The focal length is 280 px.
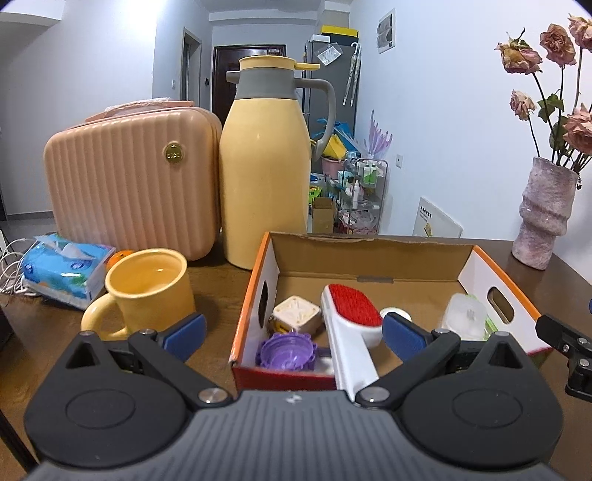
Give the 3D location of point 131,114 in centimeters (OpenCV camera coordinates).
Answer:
(-23.8, -19.3, 31.9)

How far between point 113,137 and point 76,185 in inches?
4.15

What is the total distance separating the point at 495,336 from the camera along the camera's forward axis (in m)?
0.081

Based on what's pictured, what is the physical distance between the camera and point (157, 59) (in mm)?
1948

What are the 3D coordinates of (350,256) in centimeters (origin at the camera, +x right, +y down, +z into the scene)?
(8.0, 1.4, 39.2)

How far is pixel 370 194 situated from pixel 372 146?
0.494m

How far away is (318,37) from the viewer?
7.382ft

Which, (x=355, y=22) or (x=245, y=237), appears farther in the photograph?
(x=355, y=22)

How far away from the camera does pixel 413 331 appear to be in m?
0.109

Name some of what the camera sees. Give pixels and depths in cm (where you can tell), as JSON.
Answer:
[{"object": "yellow thermos jug", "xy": [266, 170], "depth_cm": 36.0}, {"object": "cardboard box", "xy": [370, 255], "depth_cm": 39.0}, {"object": "purple ribbed cap", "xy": [289, 350], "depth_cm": 23.6}, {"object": "cream square block", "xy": [296, 315], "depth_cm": 28.5}, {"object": "yellow mug", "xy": [148, 289]}, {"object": "blue tissue pack", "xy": [67, 270], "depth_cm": 27.2}]

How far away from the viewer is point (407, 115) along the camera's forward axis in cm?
152.9

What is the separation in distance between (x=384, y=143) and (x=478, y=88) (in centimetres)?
113.5

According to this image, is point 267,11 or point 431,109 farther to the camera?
point 267,11

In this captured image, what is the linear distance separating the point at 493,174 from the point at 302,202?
896 millimetres

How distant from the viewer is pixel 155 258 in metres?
0.305

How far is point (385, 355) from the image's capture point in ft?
0.914

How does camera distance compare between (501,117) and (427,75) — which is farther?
(427,75)

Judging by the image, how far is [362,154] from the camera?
246.5cm
